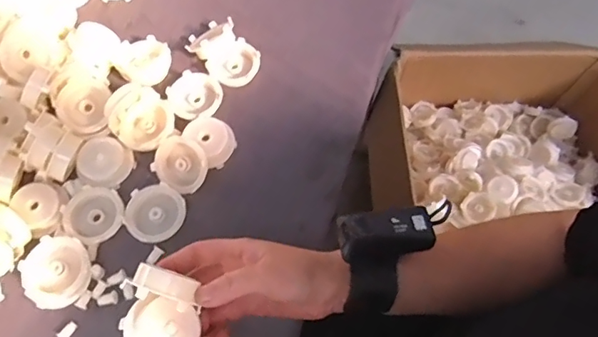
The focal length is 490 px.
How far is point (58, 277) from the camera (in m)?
0.409
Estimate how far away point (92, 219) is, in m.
0.442
